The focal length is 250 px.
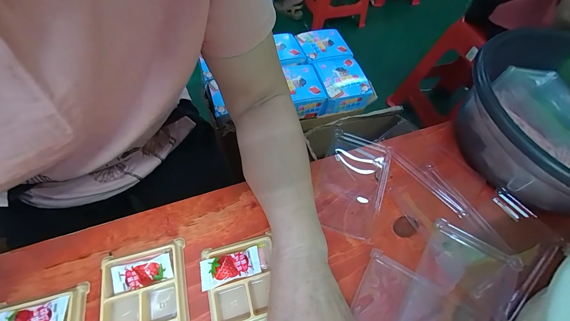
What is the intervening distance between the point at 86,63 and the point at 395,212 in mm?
335

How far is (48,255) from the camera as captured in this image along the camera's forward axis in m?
0.26

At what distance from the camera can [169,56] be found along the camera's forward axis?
0.24m

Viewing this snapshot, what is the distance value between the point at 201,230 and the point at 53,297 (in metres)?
0.14

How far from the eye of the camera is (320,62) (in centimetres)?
82.2

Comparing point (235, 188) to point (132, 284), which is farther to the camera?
point (235, 188)

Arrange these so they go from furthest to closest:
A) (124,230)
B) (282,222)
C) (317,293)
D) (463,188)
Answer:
(463,188)
(124,230)
(282,222)
(317,293)

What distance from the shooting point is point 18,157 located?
7.88 inches

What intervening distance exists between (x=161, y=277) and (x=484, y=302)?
1.062ft

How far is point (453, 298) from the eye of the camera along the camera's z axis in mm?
262

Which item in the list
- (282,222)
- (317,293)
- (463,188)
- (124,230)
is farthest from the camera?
(463,188)

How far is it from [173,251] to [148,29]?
0.21m

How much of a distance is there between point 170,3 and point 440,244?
37.0 centimetres

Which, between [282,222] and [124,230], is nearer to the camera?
[282,222]

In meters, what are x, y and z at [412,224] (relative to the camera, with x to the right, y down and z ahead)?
(0.150, 0.076, 0.297)

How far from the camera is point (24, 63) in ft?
0.52

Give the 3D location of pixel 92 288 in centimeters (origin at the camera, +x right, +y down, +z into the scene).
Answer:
(-19.1, 12.6, 24.9)

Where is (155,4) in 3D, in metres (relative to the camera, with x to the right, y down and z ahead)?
(-0.108, -0.130, 0.210)

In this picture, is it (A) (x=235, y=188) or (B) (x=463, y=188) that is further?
(B) (x=463, y=188)

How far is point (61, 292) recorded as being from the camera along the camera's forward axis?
0.24 metres

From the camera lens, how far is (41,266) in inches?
10.03

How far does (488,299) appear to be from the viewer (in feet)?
0.83

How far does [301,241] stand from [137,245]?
179mm
